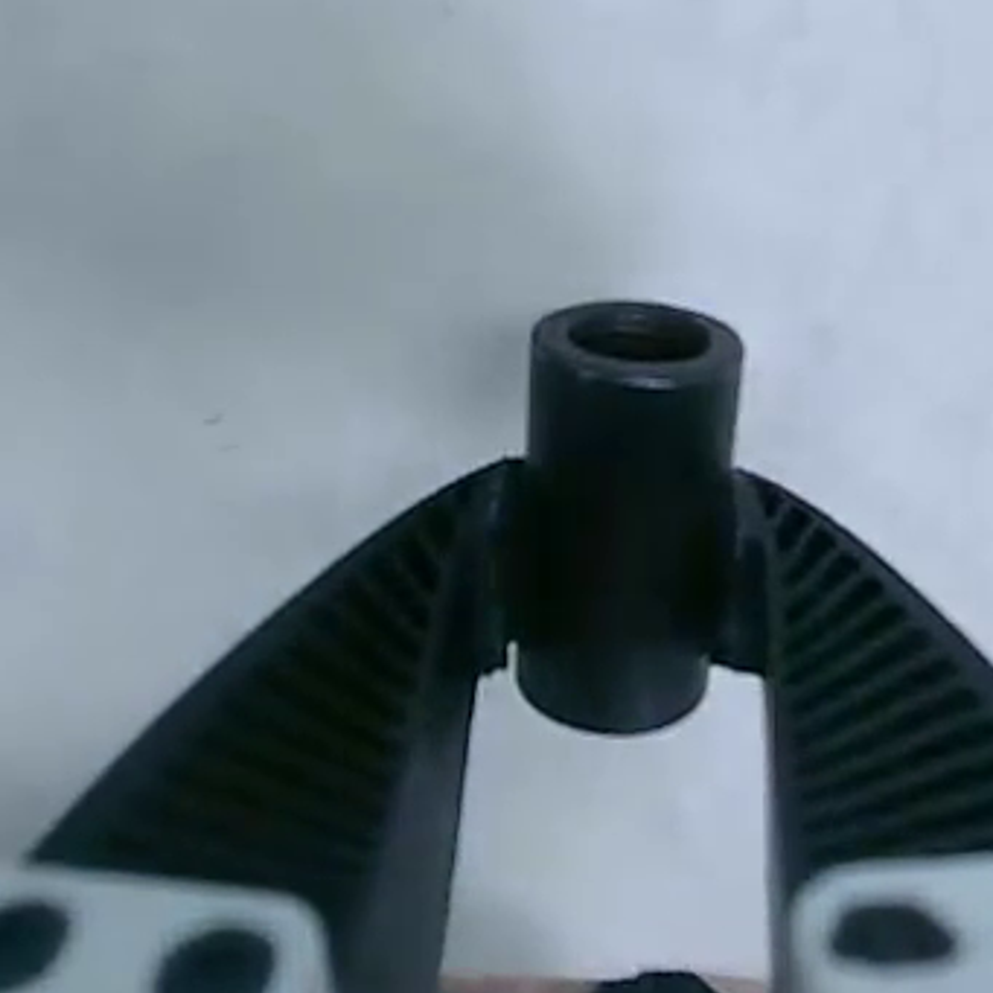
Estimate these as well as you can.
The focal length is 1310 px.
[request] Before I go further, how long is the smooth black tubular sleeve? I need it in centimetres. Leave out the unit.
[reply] 4.1
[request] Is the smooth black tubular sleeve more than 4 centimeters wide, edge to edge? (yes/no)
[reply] No
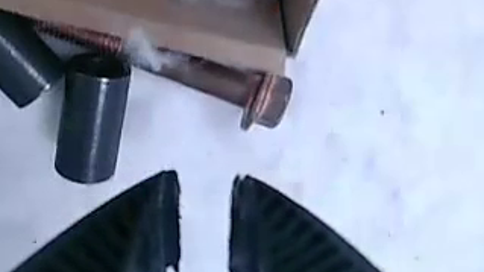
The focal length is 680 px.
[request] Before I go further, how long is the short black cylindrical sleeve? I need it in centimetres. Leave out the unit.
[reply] 3.6
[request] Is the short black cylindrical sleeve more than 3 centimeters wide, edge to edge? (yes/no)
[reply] No
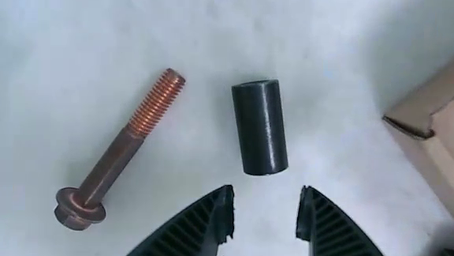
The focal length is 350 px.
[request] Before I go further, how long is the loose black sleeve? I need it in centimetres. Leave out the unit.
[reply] 3.8
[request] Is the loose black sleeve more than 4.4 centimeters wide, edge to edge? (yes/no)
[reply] No
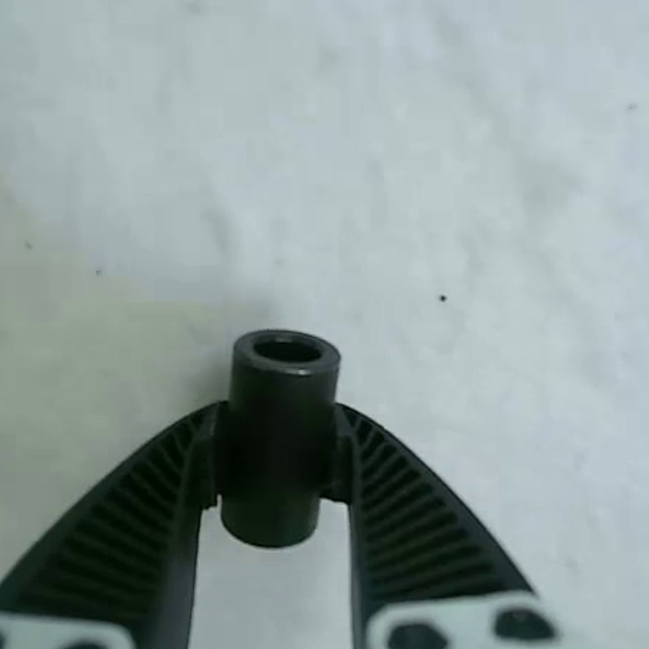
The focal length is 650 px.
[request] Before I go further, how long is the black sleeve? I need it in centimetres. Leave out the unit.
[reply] 4.1
